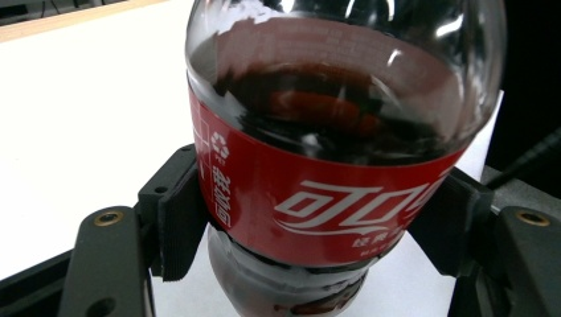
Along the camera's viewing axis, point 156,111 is 27.8 centimetres out.
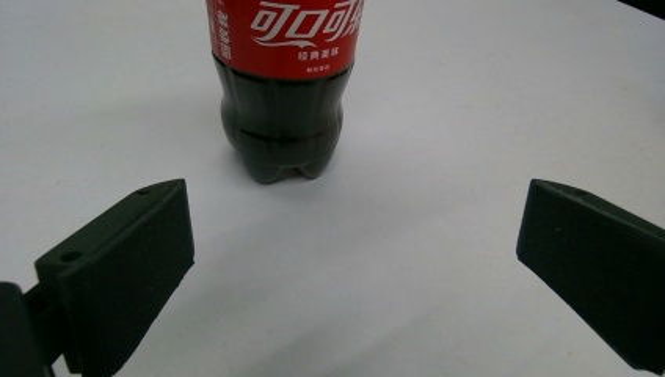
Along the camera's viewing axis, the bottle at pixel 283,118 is 14.5 centimetres out.
